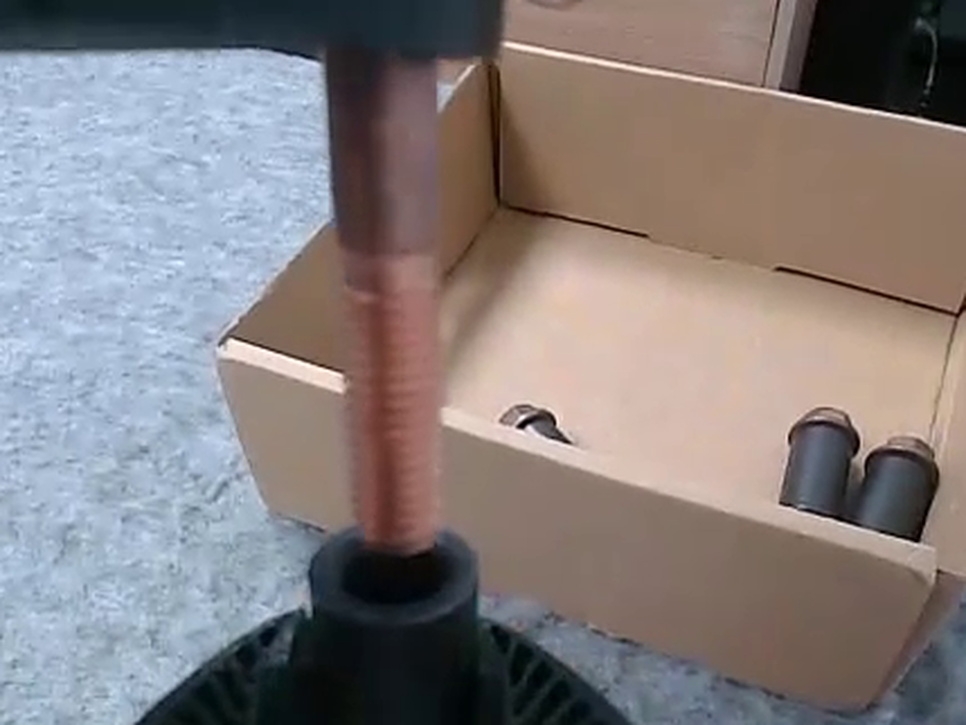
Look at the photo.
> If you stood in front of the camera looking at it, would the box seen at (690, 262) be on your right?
No
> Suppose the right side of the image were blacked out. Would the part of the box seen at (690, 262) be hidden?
Yes
